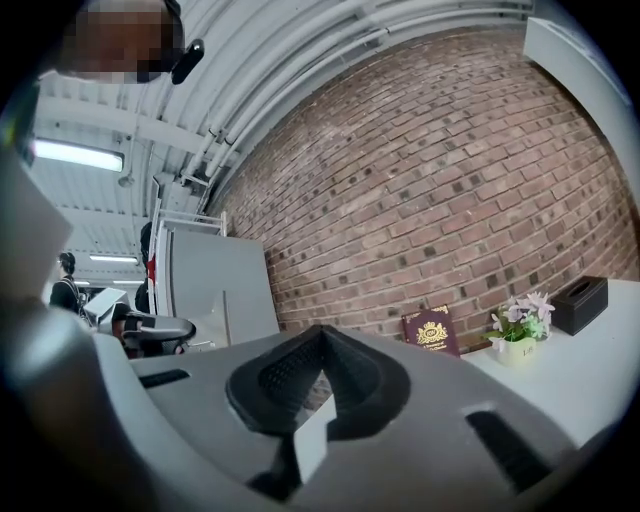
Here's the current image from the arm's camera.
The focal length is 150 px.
3D dist the spot at pixel (370, 195) to the spot at pixel (339, 249): 27.2 cm
3D dist the spot at pixel (351, 148) to the spot at pixel (191, 326): 87.0 cm
3D dist the spot at pixel (373, 177) to the spot at pixel (266, 211): 73.8 cm
the spot at pixel (351, 148) depth: 66.6 cm
the spot at pixel (205, 228) rearward offset from the spot at pixel (370, 195): 57.8 cm
the spot at pixel (191, 326) distance from viewpoint: 17.3 cm
the spot at pixel (373, 177) vs the spot at pixel (266, 211) closest: The spot at pixel (373, 177)
depth at the spot at pixel (339, 249): 67.9 cm
